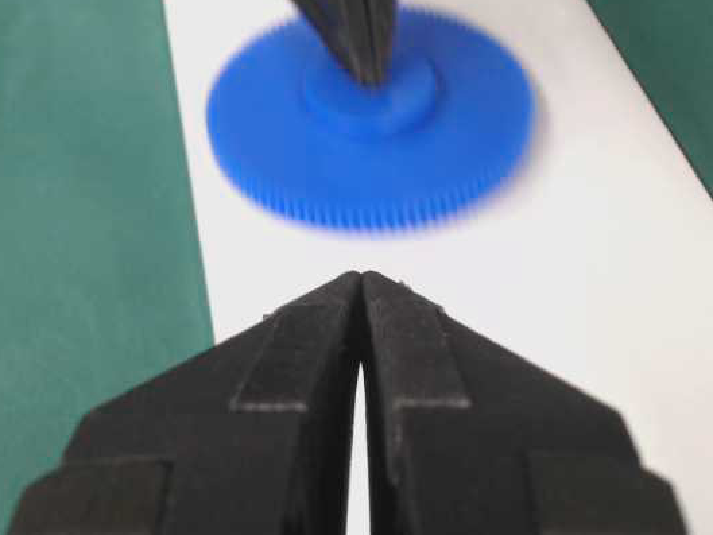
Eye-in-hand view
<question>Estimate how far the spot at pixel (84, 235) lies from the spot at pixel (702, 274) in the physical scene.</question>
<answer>roughly 26.3 centimetres</answer>
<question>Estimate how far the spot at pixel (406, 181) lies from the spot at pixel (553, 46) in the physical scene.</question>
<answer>roughly 11.6 centimetres</answer>
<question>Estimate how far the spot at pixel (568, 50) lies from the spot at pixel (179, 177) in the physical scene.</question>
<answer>roughly 19.5 centimetres</answer>
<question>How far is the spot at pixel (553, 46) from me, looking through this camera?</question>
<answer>roughly 42.7 centimetres</answer>
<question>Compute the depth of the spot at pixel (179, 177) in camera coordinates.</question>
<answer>roughly 40.6 centimetres</answer>
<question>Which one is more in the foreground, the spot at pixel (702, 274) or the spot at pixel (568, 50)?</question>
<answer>the spot at pixel (702, 274)</answer>
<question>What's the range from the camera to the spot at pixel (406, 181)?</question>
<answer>roughly 37.3 centimetres</answer>
